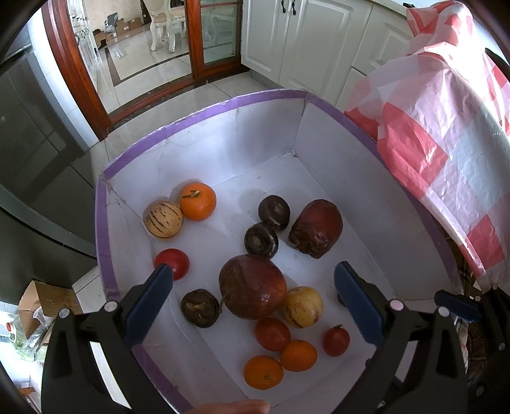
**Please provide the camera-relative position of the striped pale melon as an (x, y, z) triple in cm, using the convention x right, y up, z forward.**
(-9.5, -1.1, 19.3)

